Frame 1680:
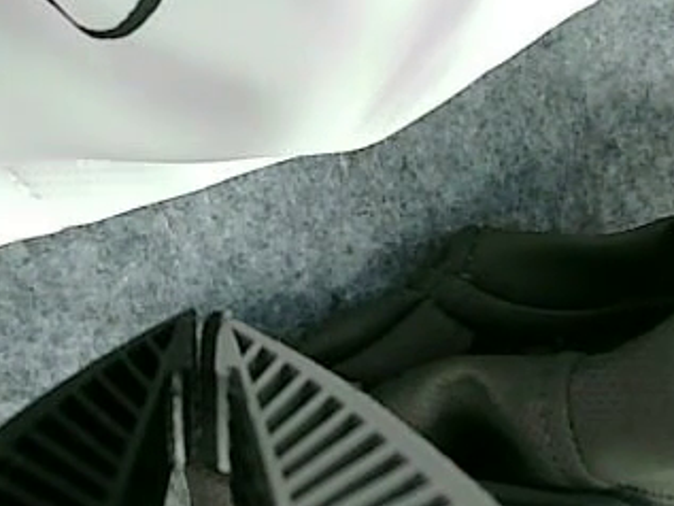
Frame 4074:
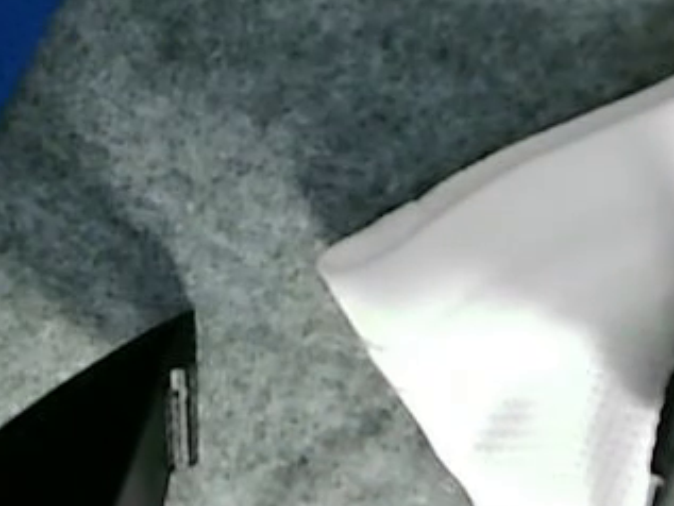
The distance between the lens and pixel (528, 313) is 4.6 inches.
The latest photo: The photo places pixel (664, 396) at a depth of 4.8 inches.
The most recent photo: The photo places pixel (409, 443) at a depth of 5.0 inches.
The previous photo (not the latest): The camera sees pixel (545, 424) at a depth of 6.4 inches.
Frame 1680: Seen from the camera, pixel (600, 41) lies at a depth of 7.9 inches.
